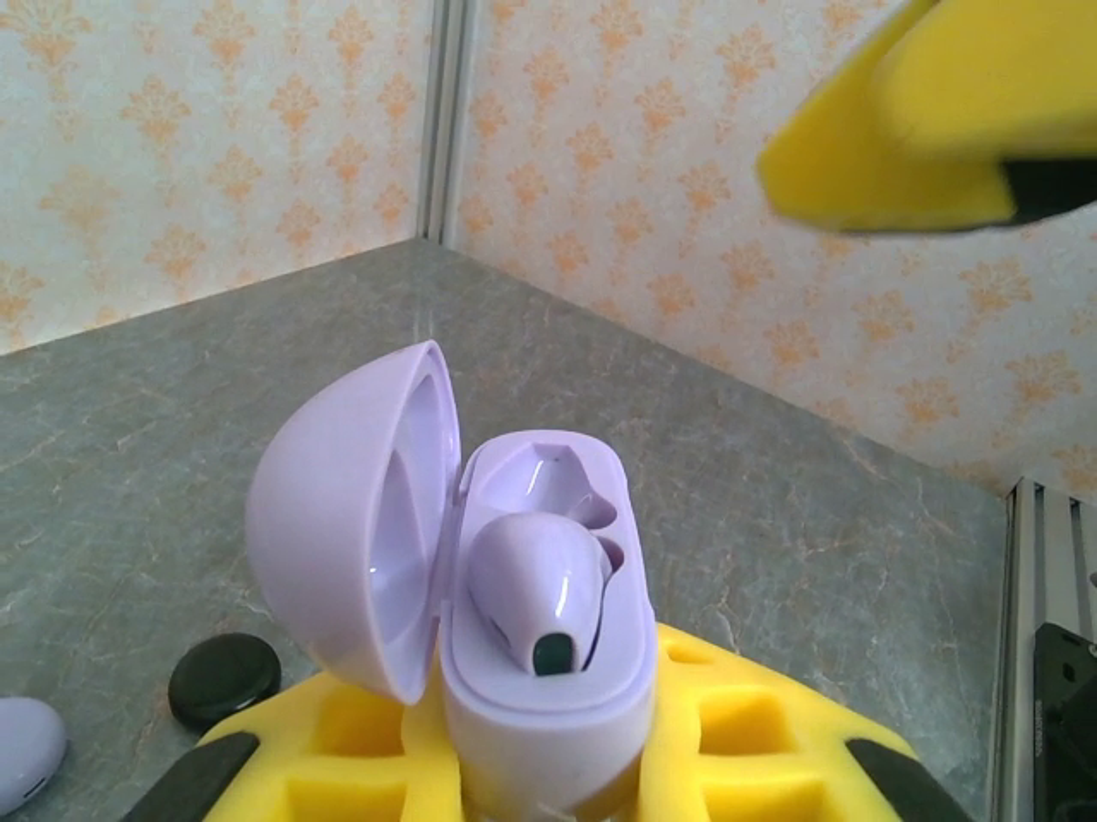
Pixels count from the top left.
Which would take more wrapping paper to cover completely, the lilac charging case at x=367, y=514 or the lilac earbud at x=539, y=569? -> the lilac charging case
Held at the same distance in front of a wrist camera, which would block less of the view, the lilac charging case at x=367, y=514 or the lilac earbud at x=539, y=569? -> the lilac earbud
